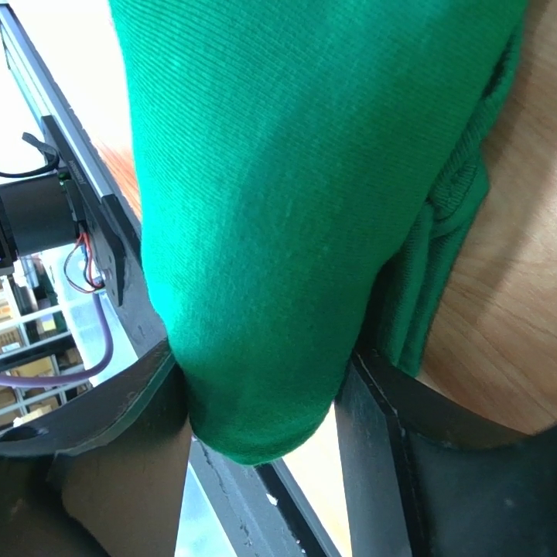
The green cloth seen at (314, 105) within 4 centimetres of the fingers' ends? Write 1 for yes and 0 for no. 0
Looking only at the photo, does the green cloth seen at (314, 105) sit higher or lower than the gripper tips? higher
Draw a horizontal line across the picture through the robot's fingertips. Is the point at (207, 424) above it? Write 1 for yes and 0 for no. 0
